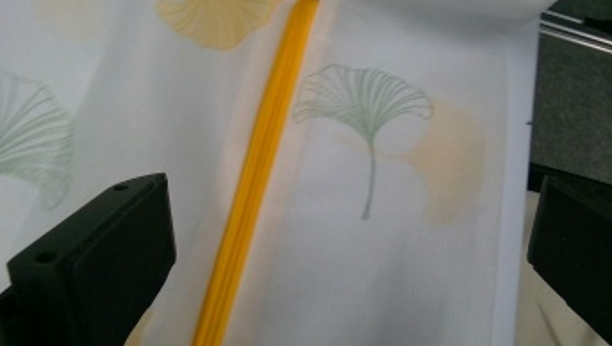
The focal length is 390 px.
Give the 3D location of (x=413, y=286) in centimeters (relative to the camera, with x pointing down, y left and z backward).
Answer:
(4.3, -4.1, -14.4)

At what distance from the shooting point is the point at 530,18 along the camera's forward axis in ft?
0.631

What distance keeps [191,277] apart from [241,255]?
0.064ft

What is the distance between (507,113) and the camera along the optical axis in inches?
6.87

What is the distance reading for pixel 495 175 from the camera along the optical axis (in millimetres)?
163

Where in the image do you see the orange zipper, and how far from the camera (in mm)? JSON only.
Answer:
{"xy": [254, 189], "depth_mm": 153}

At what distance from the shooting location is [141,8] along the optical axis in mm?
182

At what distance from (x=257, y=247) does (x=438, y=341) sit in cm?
7.5

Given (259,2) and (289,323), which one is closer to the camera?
(289,323)

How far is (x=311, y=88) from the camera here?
0.172 metres

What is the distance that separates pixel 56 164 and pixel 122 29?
67 mm

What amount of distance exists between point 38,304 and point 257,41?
0.464 ft

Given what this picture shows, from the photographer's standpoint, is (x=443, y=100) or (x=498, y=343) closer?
(x=498, y=343)

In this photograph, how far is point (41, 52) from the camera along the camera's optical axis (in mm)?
169

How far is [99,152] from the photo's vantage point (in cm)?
15.6

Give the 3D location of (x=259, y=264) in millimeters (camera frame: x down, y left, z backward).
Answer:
(34, 17, -143)

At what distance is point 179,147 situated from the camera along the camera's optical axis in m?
0.160
